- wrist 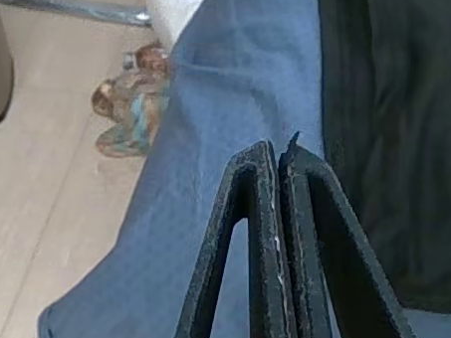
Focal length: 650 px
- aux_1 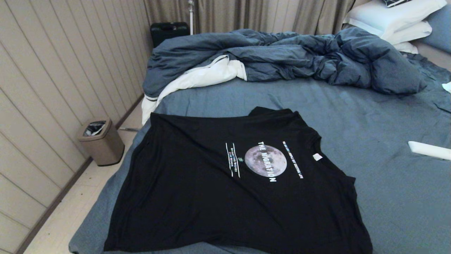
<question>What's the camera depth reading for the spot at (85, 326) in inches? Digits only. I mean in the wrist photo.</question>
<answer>14.8</answer>
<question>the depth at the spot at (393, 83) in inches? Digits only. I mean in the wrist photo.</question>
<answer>15.3</answer>
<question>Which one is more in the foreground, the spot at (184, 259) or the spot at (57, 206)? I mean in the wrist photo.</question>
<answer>spot at (184, 259)</answer>
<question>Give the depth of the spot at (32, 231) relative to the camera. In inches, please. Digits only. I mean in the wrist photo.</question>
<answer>43.1</answer>
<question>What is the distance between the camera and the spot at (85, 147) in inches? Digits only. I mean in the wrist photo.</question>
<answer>48.6</answer>
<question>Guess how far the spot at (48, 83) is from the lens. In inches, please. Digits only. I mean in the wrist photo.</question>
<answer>53.9</answer>
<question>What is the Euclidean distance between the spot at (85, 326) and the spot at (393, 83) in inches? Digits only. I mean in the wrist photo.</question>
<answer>9.2</answer>
